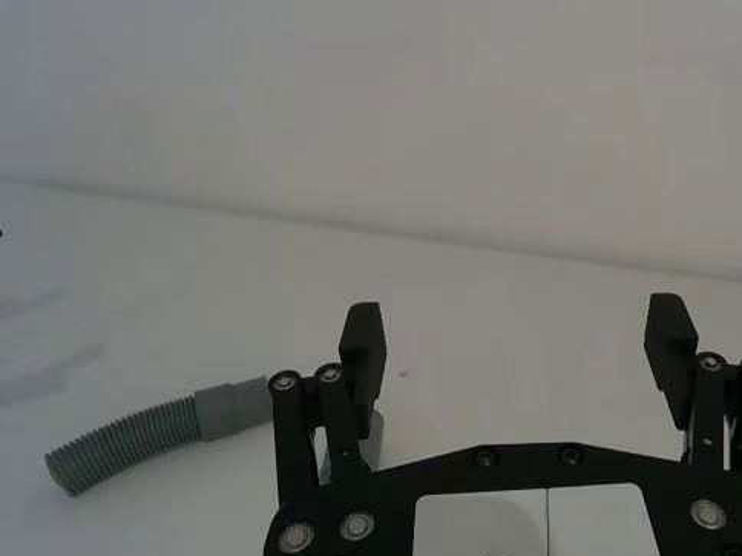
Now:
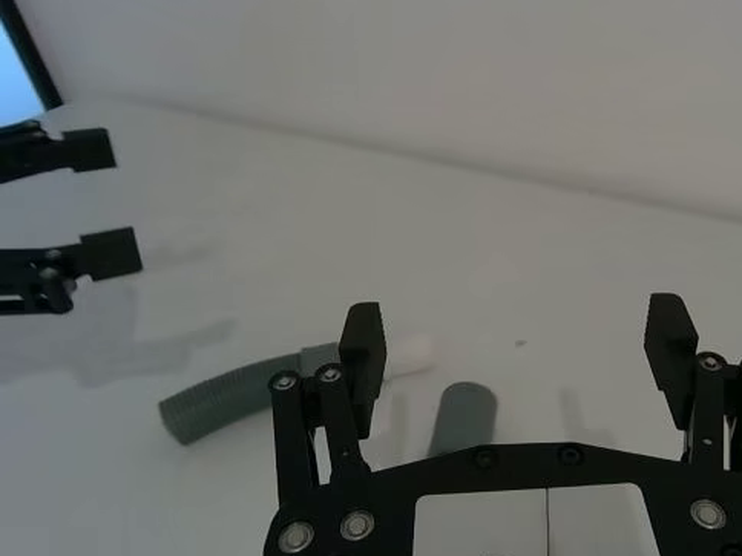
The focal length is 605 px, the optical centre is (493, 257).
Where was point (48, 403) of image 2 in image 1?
out of view
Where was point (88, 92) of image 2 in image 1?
out of view
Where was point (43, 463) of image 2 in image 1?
out of view
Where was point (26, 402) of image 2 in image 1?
out of view
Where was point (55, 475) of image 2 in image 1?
out of view
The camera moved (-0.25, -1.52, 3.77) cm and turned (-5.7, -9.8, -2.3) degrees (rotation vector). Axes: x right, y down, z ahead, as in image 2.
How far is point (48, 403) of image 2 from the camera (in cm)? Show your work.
Same point in image 1: out of view, so can't triangulate
Depth ≈ 32.6 cm
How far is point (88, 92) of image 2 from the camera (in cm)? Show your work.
Same point in image 1: out of view, so can't triangulate
Depth ≈ 68.5 cm
